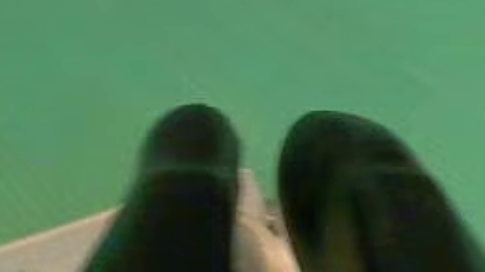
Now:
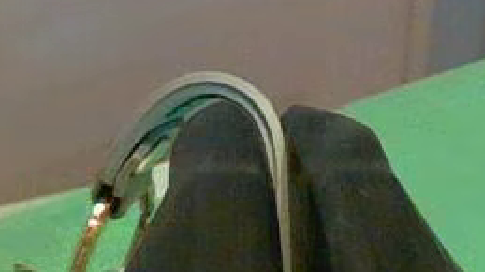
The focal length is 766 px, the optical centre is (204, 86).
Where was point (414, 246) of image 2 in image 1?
on the gripper
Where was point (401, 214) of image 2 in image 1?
on the gripper
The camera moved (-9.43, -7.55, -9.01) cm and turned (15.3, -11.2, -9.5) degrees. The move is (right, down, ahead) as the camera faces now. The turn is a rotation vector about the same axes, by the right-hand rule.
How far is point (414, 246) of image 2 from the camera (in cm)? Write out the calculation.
Same point in image 1: it moves with the camera, so can't triangulate
Depth by eye ≈ 6.8 cm
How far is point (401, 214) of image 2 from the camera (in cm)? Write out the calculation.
Same point in image 1: it moves with the camera, so can't triangulate
Depth by eye ≈ 7.1 cm
